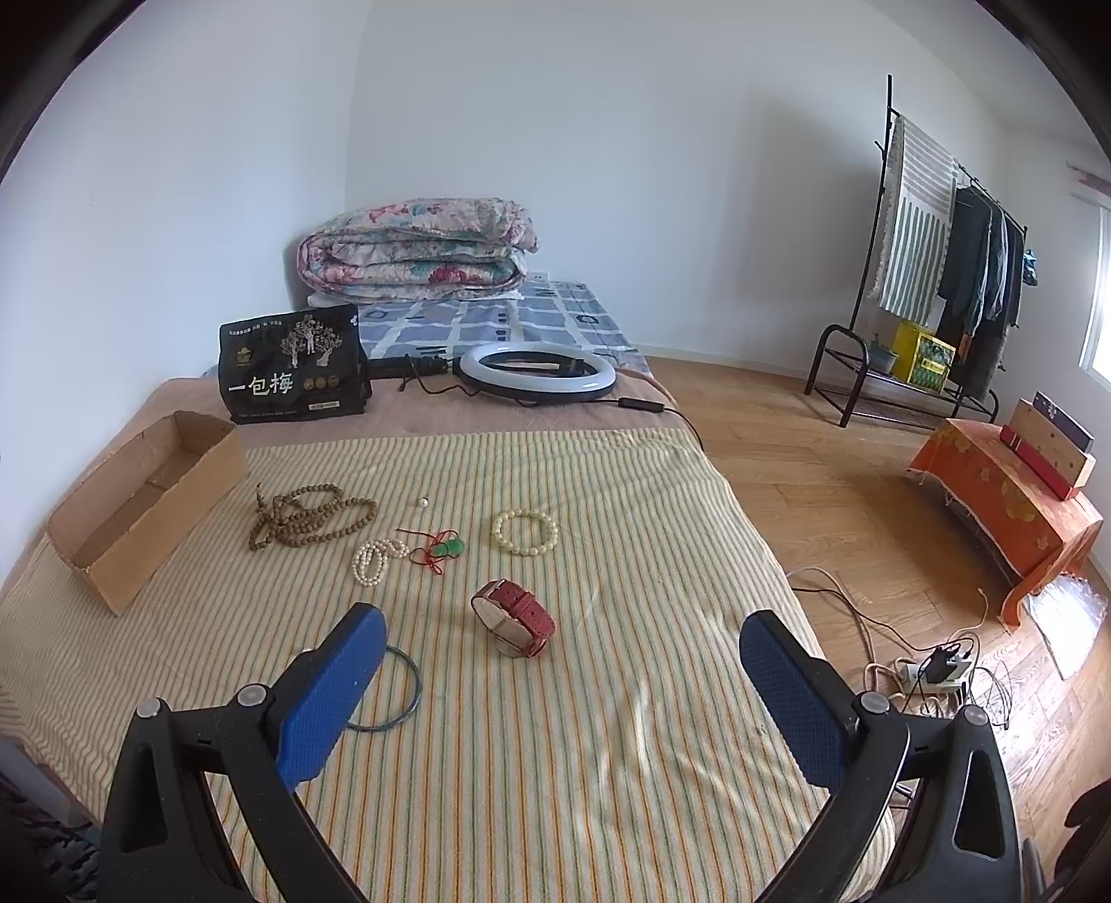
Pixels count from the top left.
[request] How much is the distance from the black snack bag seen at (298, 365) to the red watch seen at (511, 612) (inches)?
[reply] 19.1 in
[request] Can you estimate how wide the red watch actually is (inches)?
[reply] 2.3 in
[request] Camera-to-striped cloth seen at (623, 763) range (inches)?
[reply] 8.8 in
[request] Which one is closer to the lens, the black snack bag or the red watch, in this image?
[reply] the red watch
